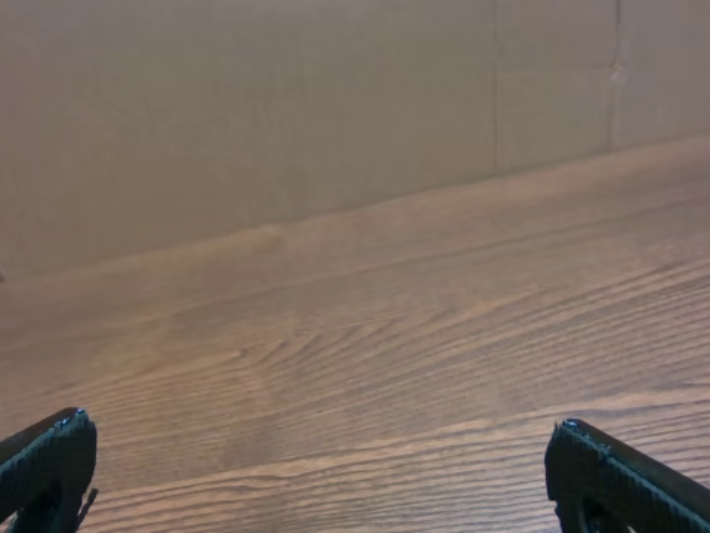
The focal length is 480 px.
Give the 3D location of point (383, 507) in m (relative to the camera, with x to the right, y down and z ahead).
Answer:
(0.016, 0.131, 0.261)

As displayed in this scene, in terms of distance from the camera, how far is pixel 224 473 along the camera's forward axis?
0.296 meters

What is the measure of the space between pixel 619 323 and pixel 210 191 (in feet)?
1.505

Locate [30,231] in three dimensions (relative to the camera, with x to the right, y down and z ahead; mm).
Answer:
(-416, -45, 588)

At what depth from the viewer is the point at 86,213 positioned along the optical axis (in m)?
0.585

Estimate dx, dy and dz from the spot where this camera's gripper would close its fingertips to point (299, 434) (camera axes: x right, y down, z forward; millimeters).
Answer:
(-30, 76, 218)

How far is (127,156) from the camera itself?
558 millimetres

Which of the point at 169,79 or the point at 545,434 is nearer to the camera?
the point at 545,434

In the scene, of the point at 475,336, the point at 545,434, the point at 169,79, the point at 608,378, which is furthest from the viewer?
the point at 169,79

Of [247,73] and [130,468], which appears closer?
[130,468]

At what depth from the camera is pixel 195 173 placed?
578 mm

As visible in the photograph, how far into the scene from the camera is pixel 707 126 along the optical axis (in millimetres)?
630

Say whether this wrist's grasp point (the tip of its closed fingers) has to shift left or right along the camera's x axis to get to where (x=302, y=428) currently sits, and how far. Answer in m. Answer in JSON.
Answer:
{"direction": "left", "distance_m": 0.028}

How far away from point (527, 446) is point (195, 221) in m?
0.474

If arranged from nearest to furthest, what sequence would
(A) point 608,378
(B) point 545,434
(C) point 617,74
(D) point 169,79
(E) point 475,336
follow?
(B) point 545,434
(A) point 608,378
(E) point 475,336
(D) point 169,79
(C) point 617,74

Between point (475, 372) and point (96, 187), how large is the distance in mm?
494

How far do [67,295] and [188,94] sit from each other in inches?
10.92

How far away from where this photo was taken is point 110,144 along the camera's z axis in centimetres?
54.9

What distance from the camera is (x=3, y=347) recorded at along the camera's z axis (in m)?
0.472

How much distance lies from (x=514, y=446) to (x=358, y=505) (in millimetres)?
95

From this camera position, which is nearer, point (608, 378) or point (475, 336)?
point (608, 378)

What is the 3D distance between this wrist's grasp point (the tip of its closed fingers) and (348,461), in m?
0.213

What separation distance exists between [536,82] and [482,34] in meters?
0.088

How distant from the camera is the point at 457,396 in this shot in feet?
1.054

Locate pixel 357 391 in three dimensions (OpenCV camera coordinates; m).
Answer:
(0.001, 0.088, 0.340)

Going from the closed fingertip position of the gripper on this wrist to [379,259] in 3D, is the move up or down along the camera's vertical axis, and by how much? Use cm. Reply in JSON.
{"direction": "up", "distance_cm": 4.1}

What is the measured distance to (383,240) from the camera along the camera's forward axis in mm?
529
